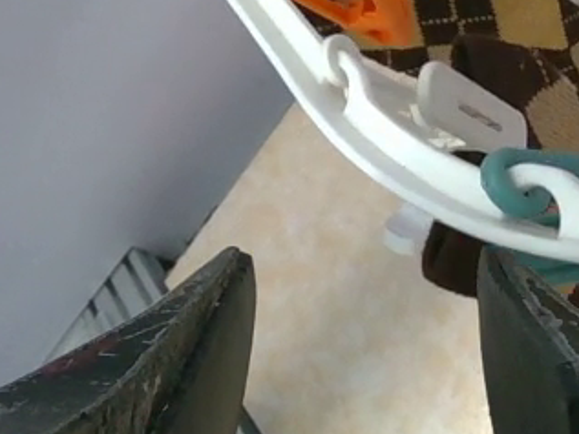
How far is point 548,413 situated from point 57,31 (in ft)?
2.079

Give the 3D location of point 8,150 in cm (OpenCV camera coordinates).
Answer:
(-23.6, -5.8, 70.1)

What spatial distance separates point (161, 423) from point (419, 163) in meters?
0.084

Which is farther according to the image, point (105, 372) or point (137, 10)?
point (137, 10)

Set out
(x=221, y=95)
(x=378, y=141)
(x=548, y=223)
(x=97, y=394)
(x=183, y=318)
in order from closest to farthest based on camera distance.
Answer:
(x=97, y=394)
(x=183, y=318)
(x=548, y=223)
(x=378, y=141)
(x=221, y=95)

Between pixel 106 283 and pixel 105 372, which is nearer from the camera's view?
pixel 105 372

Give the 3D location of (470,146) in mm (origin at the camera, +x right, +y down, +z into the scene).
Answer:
(40, -15, 170)

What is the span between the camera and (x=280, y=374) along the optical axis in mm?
644

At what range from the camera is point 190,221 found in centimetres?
83.7

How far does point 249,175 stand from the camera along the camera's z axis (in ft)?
2.429

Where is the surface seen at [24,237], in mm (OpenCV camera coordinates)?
(-239, 18, 759)

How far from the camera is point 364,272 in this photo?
618mm

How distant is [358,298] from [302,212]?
103 mm

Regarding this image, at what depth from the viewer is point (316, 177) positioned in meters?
0.683

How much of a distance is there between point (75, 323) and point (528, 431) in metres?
0.787

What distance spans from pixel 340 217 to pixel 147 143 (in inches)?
8.50

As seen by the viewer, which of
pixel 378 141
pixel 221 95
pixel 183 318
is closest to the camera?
pixel 183 318

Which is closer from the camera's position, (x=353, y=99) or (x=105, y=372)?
(x=105, y=372)

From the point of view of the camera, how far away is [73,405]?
80 millimetres

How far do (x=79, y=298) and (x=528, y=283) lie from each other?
2.482 ft

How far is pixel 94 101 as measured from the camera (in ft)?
2.324

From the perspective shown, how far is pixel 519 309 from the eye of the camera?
0.108m

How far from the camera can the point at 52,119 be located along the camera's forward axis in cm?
70.1
